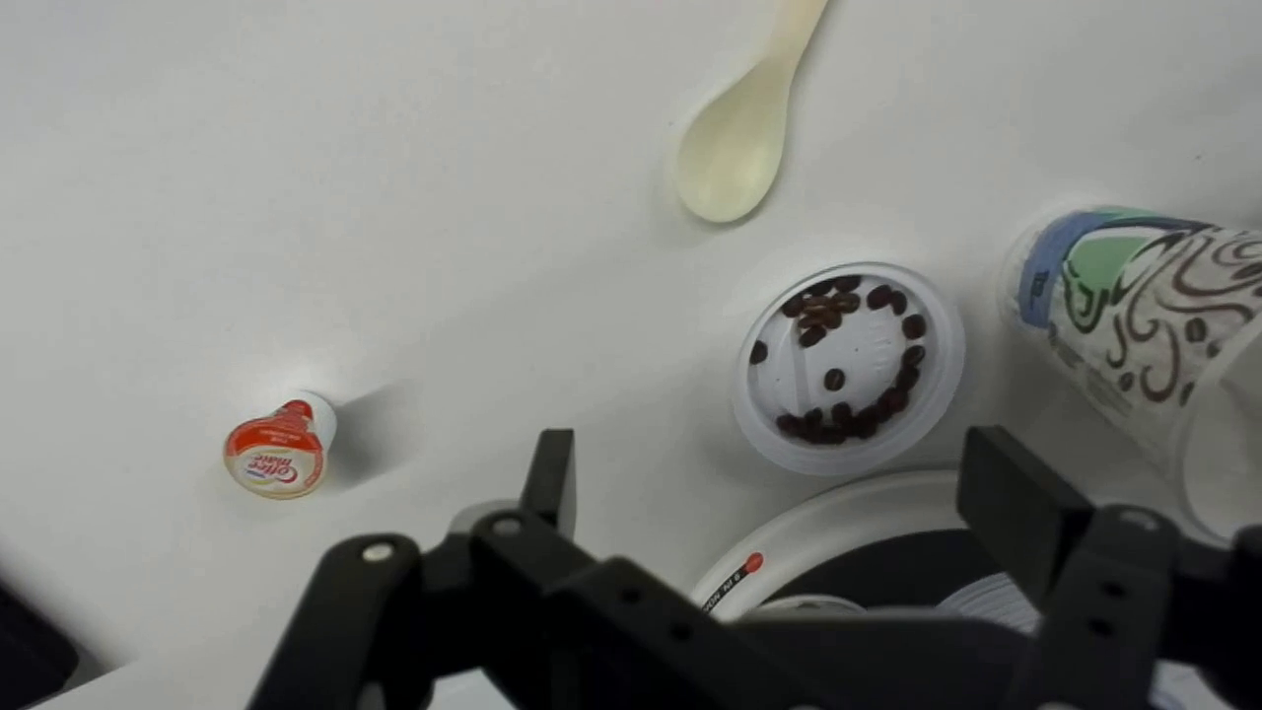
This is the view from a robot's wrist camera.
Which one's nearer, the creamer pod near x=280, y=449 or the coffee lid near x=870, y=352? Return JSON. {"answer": "creamer pod"}
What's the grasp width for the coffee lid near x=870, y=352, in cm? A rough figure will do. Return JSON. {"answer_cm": 9}
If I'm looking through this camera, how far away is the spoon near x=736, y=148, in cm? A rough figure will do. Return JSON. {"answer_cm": 25}
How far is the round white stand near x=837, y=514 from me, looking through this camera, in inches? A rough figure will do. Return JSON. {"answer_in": 12}
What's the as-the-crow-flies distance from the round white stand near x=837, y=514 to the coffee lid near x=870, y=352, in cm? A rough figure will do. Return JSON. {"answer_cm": 7}
